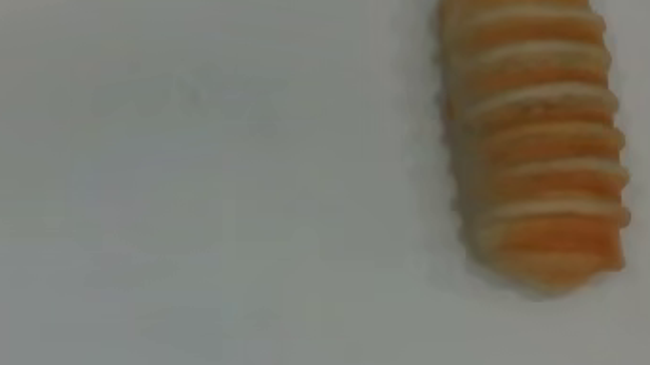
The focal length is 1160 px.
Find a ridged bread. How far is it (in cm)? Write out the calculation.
Pixel: (531, 109)
Opposite edges: (446, 128), (617, 100)
Span in pixels = √((617 − 446)² + (128 − 100)²) = 173 px
Actual span ≈ 6.7 cm
Depth = focal length × actual span ÷ span in pixels = 1160 × 6.7 ÷ 173 = 44.9 cm
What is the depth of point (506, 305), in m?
0.473
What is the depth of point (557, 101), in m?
0.454
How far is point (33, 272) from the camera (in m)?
0.474
